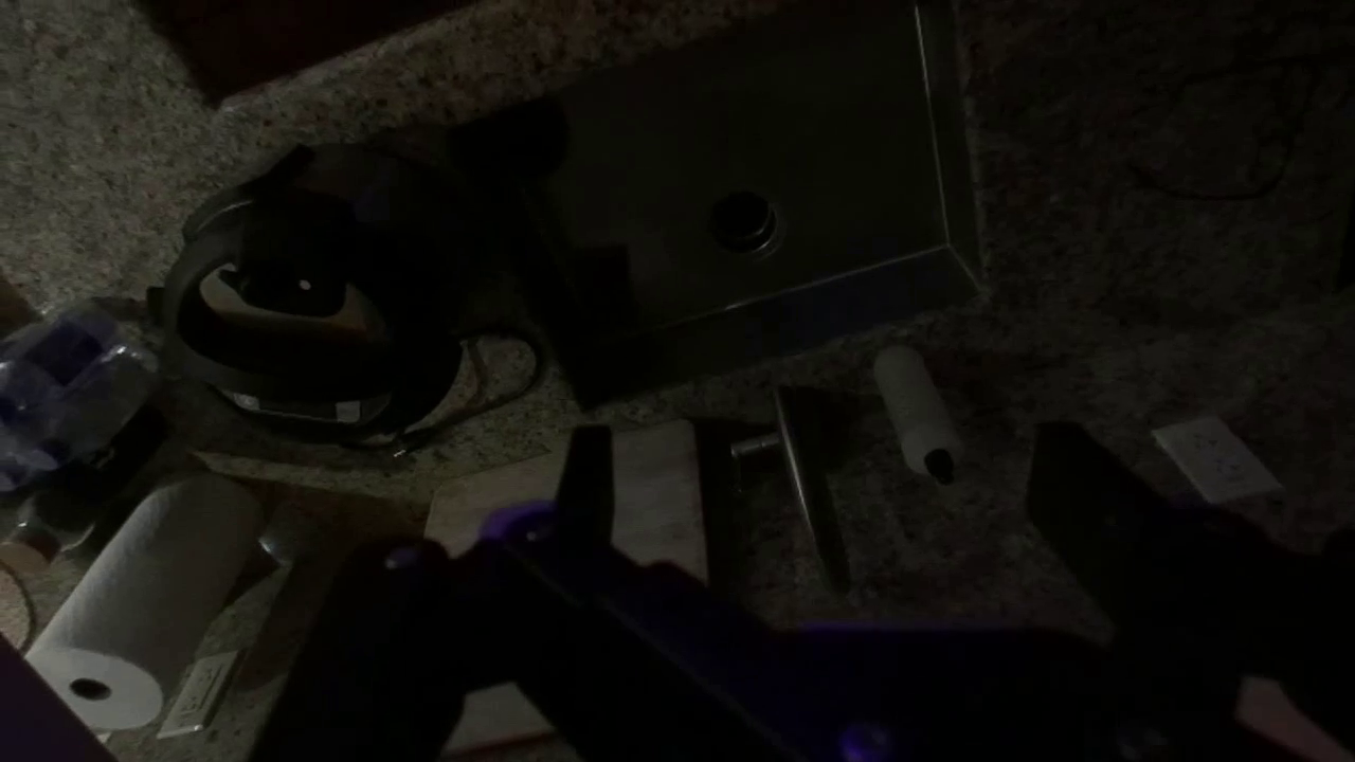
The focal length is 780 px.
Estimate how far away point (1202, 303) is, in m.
0.965
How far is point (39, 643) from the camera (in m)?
0.865
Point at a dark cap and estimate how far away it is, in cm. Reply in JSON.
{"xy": [938, 464], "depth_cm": 84.7}
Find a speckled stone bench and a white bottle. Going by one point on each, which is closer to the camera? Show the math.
Speckled stone bench: at (85, 137), depth ≈ 79.7 cm
White bottle: at (913, 402), depth ≈ 90.9 cm
Depths: 79.7 < 90.9
Closer to the camera: speckled stone bench
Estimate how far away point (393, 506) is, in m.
1.120
